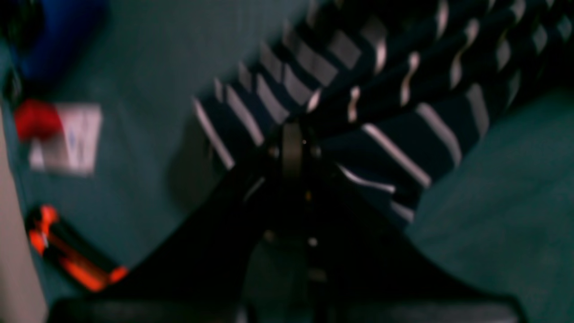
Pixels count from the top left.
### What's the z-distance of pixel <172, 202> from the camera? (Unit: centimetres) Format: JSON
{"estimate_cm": 23.3}

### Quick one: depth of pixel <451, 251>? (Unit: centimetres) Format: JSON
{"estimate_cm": 17.6}

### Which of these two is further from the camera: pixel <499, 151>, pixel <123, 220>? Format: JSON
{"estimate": "pixel <123, 220>"}

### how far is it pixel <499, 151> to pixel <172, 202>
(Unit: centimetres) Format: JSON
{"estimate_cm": 27.5}

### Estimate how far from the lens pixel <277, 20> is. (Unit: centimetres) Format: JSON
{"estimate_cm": 23.0}

